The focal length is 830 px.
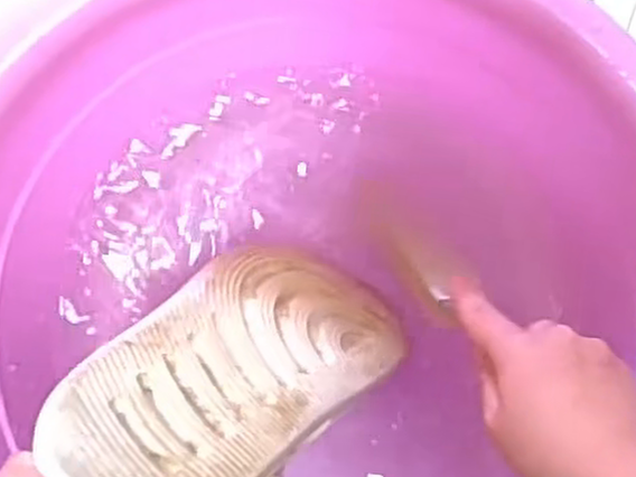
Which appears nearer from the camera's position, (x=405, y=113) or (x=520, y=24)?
(x=520, y=24)

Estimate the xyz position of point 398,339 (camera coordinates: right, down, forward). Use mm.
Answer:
(48, 61, 485)

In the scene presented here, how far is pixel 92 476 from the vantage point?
12.89 inches

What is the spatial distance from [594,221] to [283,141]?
197 millimetres

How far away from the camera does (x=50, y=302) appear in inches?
19.48

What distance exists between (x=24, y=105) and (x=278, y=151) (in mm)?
170

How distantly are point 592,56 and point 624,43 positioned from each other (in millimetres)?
16

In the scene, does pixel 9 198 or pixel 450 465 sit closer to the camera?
pixel 9 198

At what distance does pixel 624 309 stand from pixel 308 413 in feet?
0.66

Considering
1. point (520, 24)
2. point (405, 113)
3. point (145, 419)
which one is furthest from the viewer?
point (405, 113)

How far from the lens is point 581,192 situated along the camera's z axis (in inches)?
18.37

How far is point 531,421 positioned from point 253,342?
0.480 feet

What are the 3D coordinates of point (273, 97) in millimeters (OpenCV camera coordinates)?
(-23, -82, 522)

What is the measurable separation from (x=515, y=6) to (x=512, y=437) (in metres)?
0.20

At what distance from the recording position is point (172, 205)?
21.04 inches

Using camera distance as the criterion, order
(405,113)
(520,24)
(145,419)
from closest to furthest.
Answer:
1. (145,419)
2. (520,24)
3. (405,113)

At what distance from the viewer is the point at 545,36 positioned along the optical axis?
41.1cm

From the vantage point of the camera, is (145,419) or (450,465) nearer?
(145,419)

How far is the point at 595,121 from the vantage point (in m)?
0.43

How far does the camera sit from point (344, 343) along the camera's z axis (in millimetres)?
460

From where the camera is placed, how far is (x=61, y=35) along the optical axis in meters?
0.39

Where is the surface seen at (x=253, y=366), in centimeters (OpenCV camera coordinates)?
(-3.0, 6.4, 41.2)

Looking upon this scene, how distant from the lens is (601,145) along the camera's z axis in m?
0.44
